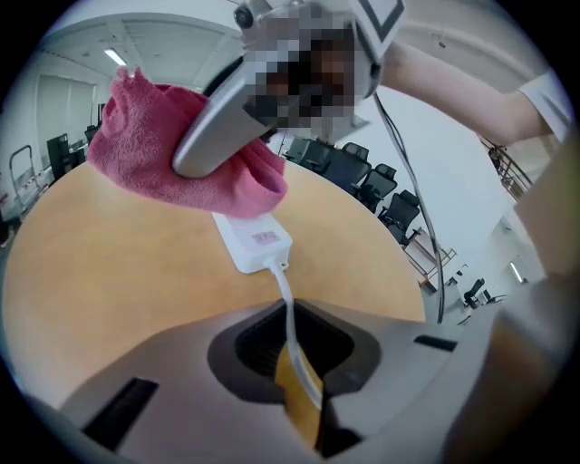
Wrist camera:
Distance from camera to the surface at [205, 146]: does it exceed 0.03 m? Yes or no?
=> yes
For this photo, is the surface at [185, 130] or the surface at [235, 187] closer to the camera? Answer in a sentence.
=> It looks like the surface at [185, 130] is nearer.
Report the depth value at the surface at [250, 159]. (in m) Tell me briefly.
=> About 0.108 m.
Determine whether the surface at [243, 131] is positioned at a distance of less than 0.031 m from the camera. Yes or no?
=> no
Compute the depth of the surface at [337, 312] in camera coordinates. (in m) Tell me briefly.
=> 0.063 m, roughly.
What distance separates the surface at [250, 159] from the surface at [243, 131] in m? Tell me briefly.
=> roughly 0.036 m
